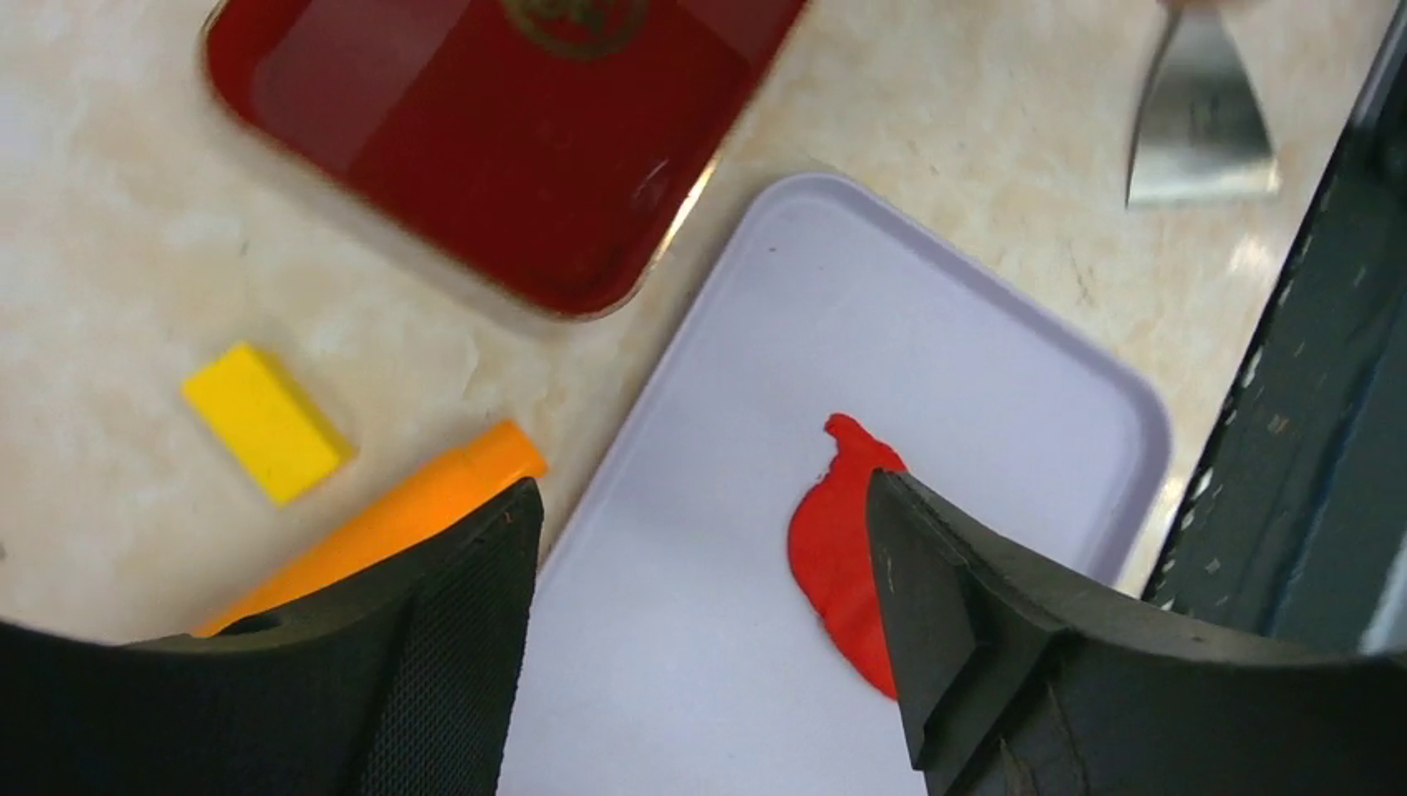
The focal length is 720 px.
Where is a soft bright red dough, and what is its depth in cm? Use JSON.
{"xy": [828, 539], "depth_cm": 29.3}
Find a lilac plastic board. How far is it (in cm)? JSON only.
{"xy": [691, 692], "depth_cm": 28.2}
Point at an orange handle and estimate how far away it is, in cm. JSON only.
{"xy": [481, 468], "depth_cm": 24.6}
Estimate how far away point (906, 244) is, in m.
0.305
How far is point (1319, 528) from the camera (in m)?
0.344
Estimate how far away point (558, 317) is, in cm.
26.7
